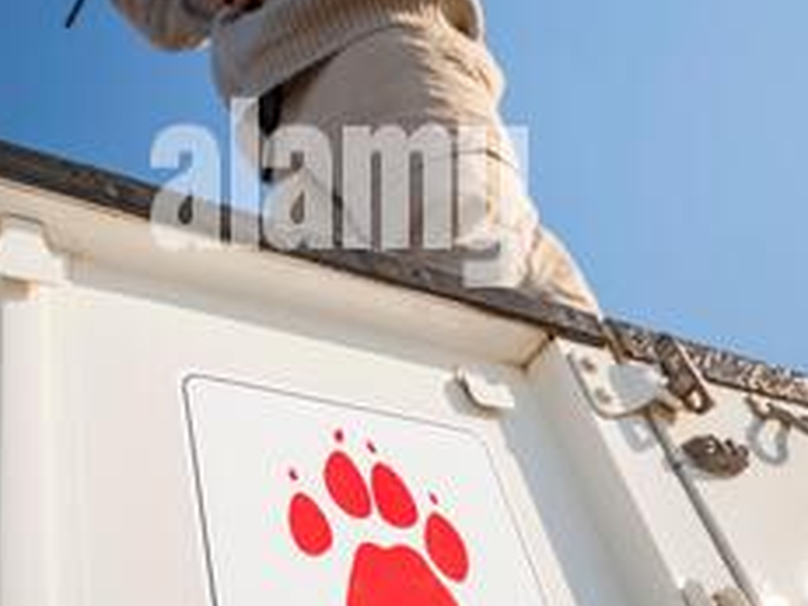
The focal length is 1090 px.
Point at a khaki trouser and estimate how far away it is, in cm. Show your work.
Position in the image: (438, 173)
Endpoints: (299, 78), (596, 310)
Apparent size = √((596 − 299)² + (310 − 78)²) = 377 px
Real size ≈ 59.2 cm
Distance from the camera = focal length × real size / apparent size = 1090 × 59.2 / 377 = 171.2 cm
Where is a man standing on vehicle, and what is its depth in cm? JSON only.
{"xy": [355, 33], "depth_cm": 185.2}
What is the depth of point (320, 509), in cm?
100.0
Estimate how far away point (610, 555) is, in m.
1.105
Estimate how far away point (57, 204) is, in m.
1.044
